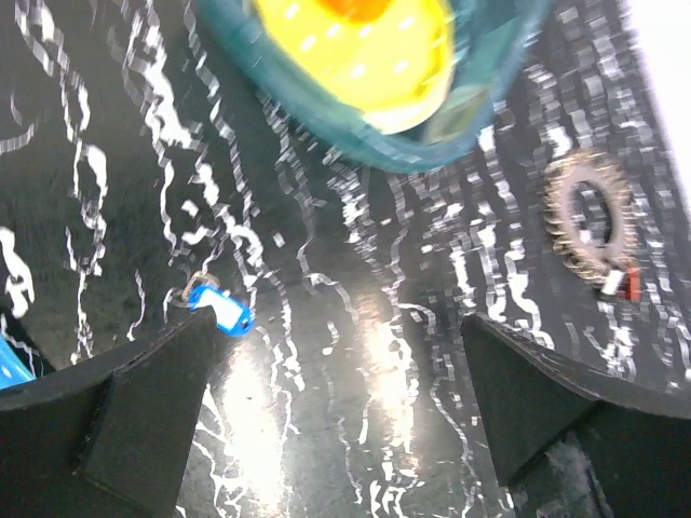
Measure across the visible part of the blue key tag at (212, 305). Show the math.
Actual size ≈ 5.0 cm
Edges: (190, 291), (250, 329)
Size in the image = √((250 - 190)² + (329 - 291)²) = 71 px
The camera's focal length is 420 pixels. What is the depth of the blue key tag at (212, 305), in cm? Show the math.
Distance from the camera = focal length · actual size / size in the image = 420 · 5.0 / 71 = 29.6 cm
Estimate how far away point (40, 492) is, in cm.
6.7
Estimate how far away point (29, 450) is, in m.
0.06
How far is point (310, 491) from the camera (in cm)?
31.0
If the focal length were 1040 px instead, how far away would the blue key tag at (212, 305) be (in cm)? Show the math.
Distance from the camera = focal length · actual size / size in the image = 1040 · 5.0 / 71 = 73.2 cm
